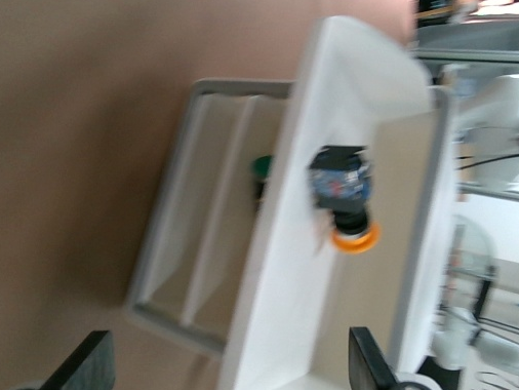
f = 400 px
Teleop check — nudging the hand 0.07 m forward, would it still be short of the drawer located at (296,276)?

Yes

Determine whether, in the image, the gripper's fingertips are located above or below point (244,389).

Above

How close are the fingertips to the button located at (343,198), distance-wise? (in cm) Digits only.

15.4

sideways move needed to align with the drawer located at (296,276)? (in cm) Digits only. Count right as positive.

+3.9

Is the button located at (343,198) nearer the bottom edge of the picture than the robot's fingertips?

No

